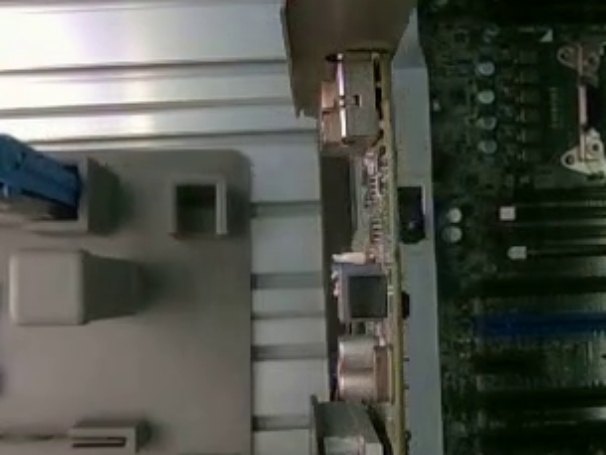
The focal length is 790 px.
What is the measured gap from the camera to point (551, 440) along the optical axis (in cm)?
41.5

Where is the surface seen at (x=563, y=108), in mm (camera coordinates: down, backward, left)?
(-63, -425, -140)

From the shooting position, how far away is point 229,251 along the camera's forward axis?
0.436 metres

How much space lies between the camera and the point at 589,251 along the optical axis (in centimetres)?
42.0

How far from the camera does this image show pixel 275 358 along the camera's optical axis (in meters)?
0.436

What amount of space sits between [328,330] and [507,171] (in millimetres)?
128

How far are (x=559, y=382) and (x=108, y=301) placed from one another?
24.1cm

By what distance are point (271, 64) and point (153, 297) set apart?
145 mm

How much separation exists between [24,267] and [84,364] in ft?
0.493

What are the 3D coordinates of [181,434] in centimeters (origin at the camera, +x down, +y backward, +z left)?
(11.5, -42.7, 6.7)

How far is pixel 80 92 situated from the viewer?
1.464 ft

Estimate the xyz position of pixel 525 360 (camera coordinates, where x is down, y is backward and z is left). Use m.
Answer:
(0.072, -0.417, -0.120)

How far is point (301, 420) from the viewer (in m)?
0.433

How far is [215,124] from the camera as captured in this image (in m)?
0.445

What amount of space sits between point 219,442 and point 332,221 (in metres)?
0.137

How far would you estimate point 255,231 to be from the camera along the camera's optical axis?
0.441 metres

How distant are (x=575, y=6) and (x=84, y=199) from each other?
278mm

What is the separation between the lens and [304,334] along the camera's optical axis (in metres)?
0.436
